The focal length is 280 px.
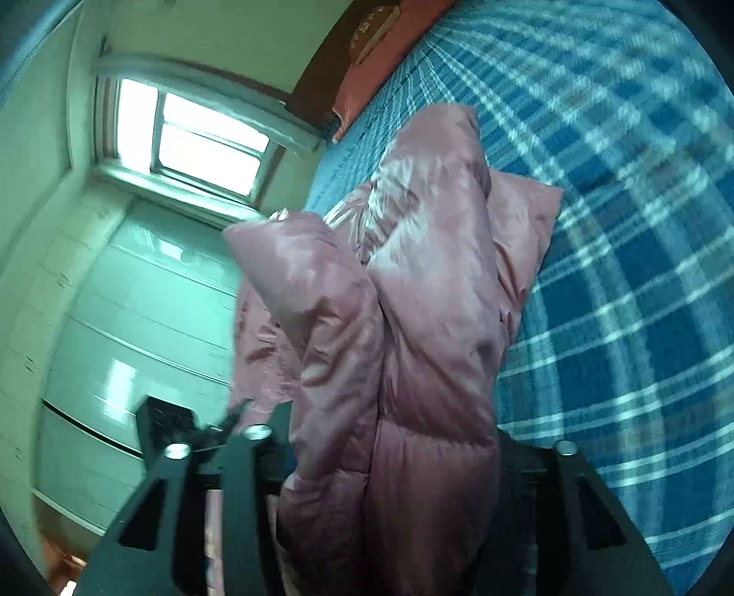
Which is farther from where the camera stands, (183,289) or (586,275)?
(183,289)

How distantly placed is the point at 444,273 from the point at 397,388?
39 millimetres

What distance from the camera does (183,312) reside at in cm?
186.4

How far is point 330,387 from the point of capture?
83mm

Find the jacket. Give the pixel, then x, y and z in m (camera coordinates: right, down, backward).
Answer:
(427, 275), at (0.019, -0.009, -0.089)

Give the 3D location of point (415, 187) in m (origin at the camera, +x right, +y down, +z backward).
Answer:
(0.020, -0.050, -0.110)

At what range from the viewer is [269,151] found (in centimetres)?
171.9

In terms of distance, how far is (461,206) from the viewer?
9.4 centimetres

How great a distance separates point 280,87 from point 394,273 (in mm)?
1897

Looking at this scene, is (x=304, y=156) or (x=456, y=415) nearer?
(x=456, y=415)

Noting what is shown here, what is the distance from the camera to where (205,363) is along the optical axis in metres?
1.825

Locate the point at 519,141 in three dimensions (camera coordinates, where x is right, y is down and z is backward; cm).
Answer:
(11.0, -11.8, -15.6)

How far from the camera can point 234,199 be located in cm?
220.5

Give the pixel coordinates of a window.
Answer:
(202, 142)

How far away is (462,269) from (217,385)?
2.174 metres

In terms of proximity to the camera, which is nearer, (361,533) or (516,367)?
(361,533)

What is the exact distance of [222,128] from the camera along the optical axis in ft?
5.336

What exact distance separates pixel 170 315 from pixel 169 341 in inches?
8.34

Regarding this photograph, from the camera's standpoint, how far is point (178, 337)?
177.5 centimetres
